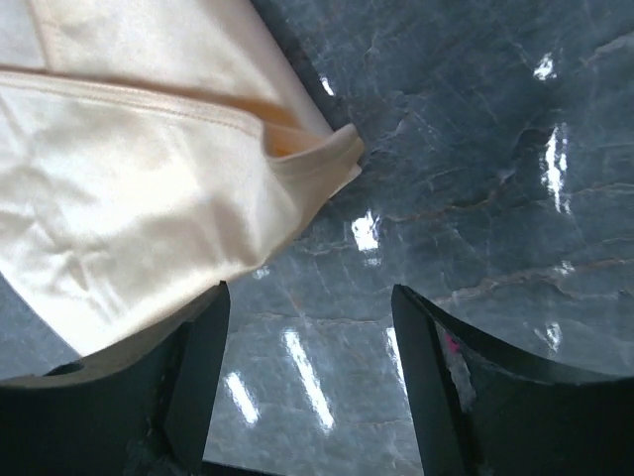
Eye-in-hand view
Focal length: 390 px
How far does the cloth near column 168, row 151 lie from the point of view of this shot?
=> 15.9 centimeters
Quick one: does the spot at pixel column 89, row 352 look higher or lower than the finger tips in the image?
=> Lower
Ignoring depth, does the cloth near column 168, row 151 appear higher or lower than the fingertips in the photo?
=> Higher
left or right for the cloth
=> Left
